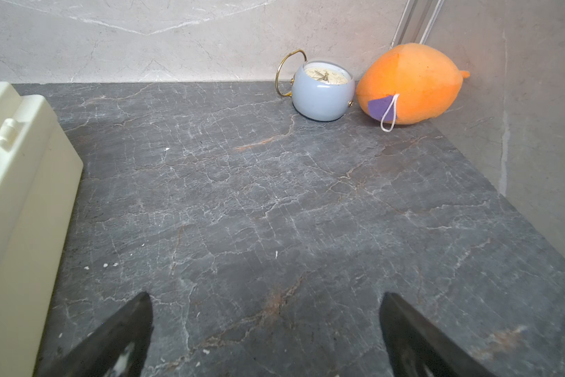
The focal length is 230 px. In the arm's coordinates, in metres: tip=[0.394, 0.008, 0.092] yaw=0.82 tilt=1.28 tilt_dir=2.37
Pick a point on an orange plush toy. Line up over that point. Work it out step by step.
Orange plush toy: at (411, 80)
Going straight down, the gripper lands at: (268, 351)
Offset right in the image ~ 0.157 m
Offset up in the image ~ 0.229 m
Image right, in the arm's axes = (cos(yaw), sin(yaw)) = (cos(0.82), sin(0.82)) = (0.682, 0.731)
Image up, in the arm's axes = (-sin(yaw), cos(yaw)) = (-0.731, 0.682)
Move = offset right * image right + offset up * image up = 0.157 * (0.682, 0.731) + 0.229 * (-0.731, 0.682) = (-0.060, 0.271) m
New position = tip + move = (0.394, 0.008) + (-0.060, 0.271) = (0.334, 0.279) m
Distance to move = sqrt((-0.060)**2 + 0.271**2) = 0.278 m
Lined up before moving (within 0.02 m)? 0.278 >= 0.02, so no
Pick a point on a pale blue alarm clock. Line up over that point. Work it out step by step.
Pale blue alarm clock: at (321, 90)
Going straight down, the gripper lands at: (268, 351)
Offset right in the image ~ 0.060 m
Offset up in the image ~ 0.250 m
Image right, in the arm's axes = (cos(yaw), sin(yaw)) = (cos(0.82), sin(0.82)) = (0.682, 0.731)
Image up, in the arm's axes = (-sin(yaw), cos(yaw)) = (-0.731, 0.682)
Move = offset right * image right + offset up * image up = 0.060 * (0.682, 0.731) + 0.250 * (-0.731, 0.682) = (-0.142, 0.214) m
New position = tip + move = (0.394, 0.008) + (-0.142, 0.214) = (0.252, 0.222) m
Distance to move = sqrt((-0.142)**2 + 0.214**2) = 0.257 m
Lined up before moving (within 0.02 m)? 0.257 >= 0.02, so no
